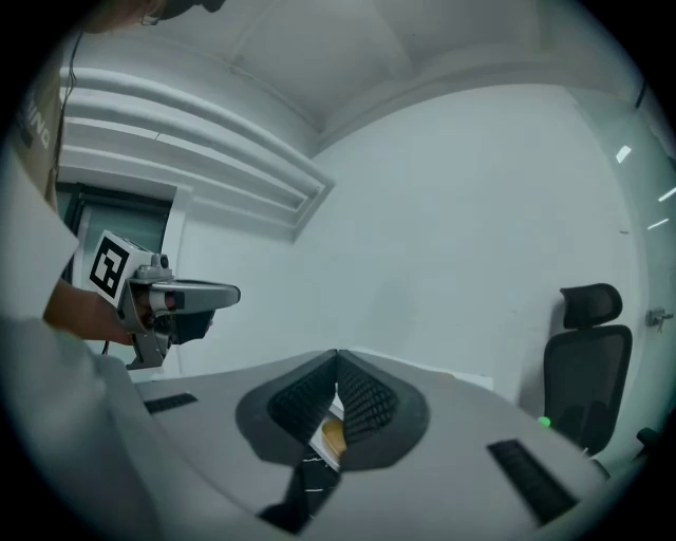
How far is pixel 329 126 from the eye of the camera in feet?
5.280

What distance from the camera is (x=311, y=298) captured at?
1.269 meters

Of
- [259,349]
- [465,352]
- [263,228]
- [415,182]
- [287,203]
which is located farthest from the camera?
[287,203]

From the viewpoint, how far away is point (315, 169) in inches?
42.00

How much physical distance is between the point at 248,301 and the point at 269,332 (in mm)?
303

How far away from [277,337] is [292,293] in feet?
1.323

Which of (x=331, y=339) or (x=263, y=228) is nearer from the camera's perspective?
(x=331, y=339)

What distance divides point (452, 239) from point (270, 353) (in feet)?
4.785

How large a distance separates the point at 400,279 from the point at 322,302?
0.610 meters

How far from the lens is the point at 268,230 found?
4.262 feet

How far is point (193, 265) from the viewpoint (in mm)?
833

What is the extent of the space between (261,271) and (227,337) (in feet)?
1.838

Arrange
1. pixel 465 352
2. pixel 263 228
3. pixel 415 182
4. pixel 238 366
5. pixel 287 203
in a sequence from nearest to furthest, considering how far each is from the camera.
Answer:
1. pixel 465 352
2. pixel 415 182
3. pixel 238 366
4. pixel 263 228
5. pixel 287 203

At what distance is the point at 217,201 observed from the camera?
0.974 metres

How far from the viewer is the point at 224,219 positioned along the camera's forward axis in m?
1.016

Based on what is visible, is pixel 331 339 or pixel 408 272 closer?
pixel 408 272

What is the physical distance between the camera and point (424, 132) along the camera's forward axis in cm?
77.2

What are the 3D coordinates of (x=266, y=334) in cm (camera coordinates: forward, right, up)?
(115.1, -57.6, -51.5)

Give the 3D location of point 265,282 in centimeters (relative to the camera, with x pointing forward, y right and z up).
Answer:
(121.5, -59.4, -10.5)

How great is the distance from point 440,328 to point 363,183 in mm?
1024

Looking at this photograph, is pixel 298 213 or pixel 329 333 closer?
pixel 329 333

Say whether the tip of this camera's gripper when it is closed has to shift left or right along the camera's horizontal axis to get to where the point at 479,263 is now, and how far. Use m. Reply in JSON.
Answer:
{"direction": "right", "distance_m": 0.643}

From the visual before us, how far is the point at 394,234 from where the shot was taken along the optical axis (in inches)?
34.43

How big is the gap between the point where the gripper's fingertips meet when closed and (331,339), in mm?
1083

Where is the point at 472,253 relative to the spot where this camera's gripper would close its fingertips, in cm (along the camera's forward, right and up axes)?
(50.2, 62.5, 13.0)

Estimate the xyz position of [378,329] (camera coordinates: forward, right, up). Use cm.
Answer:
(87.3, 22.8, -34.4)

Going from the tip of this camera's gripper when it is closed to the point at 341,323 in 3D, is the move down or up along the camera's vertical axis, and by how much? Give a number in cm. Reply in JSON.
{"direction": "down", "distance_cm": 31.5}
